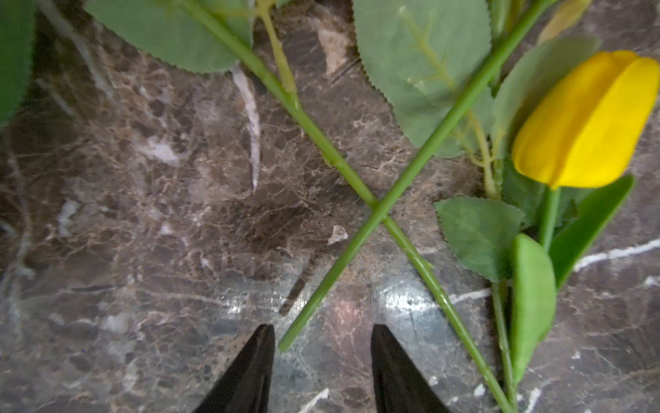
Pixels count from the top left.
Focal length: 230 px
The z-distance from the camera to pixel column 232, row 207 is 103 mm.
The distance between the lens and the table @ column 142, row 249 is 102 mm.
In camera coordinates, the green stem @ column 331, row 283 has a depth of 115 mm.
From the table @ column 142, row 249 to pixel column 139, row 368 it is 62 mm.
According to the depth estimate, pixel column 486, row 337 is 141 mm from the camera.
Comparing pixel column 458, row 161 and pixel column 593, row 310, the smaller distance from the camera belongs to pixel column 458, row 161.
